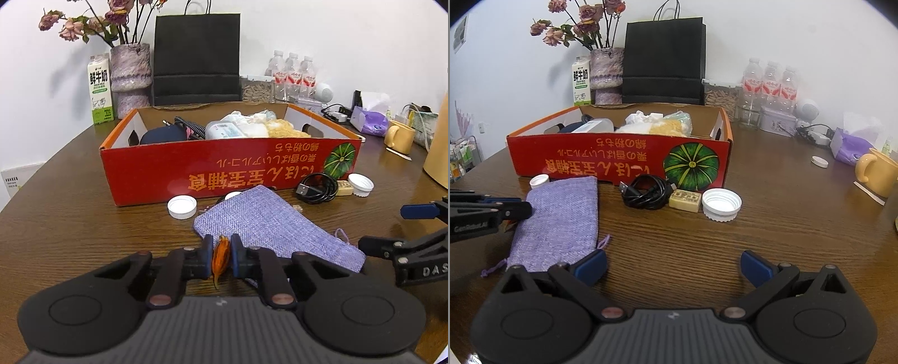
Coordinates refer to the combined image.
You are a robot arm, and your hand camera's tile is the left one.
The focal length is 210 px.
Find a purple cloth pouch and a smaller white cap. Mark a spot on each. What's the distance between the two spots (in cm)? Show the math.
Purple cloth pouch: pixel (268, 221), depth ≈ 19.7 cm
Smaller white cap: pixel (182, 206), depth ≈ 21.1 cm
Offset across the image ≈ 8.7 cm
Depth offset = 21.1 - 19.7 = 1.4 cm
Straight-line distance = √(offset across the image² + depth offset²) = √(8.7² + 1.4²) = 8.8 cm
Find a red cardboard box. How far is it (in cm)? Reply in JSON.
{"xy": [224, 165], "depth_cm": 21.7}
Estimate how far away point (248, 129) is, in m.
0.31
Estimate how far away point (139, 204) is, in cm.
22.7
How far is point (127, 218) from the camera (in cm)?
20.8
